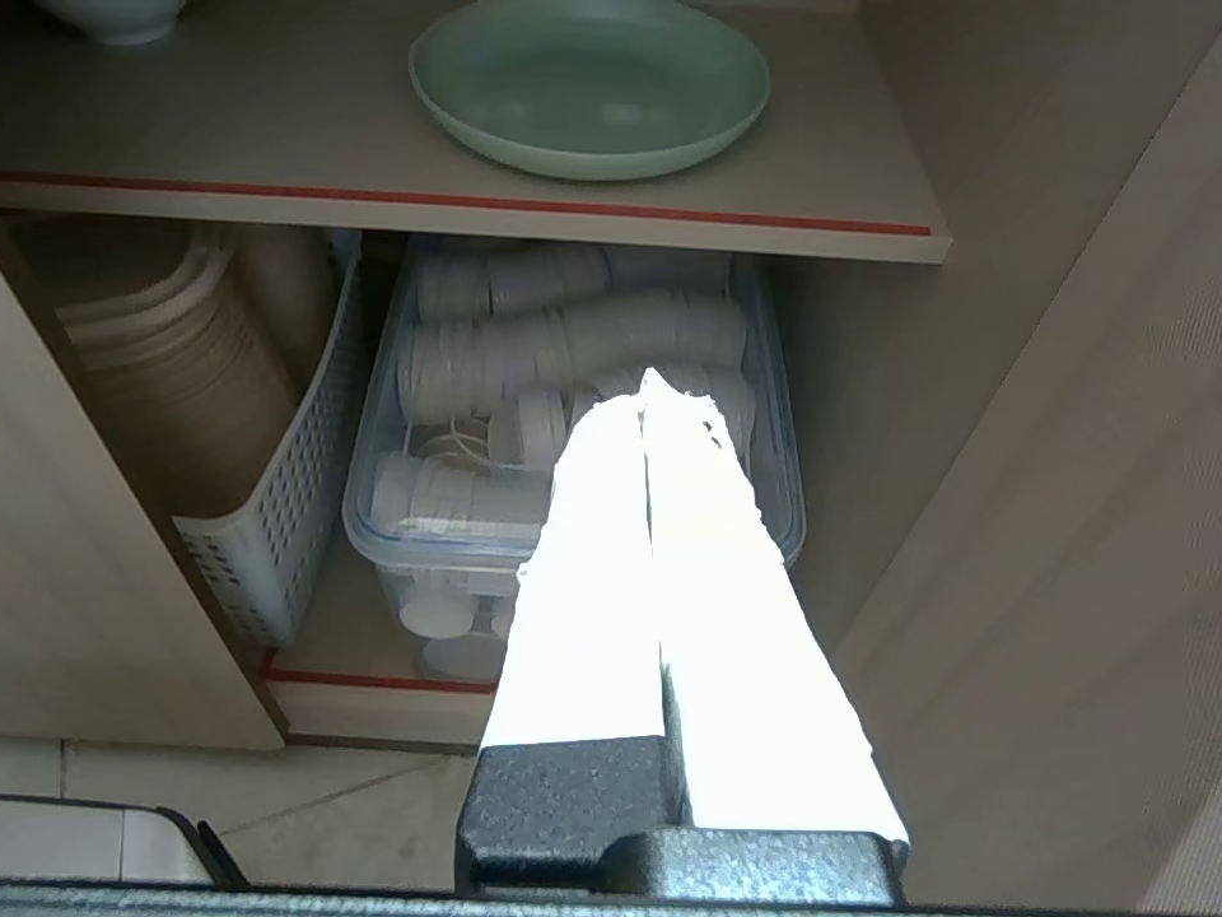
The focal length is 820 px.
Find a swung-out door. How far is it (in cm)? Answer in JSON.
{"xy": [1183, 510], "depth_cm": 25.8}
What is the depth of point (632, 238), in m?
0.421
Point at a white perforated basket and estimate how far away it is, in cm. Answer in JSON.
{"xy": [266, 548], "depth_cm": 61.2}
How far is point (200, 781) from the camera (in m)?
0.716
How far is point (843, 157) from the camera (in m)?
0.454
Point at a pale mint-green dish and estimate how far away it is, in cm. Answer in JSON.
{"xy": [589, 83], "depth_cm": 49.4}
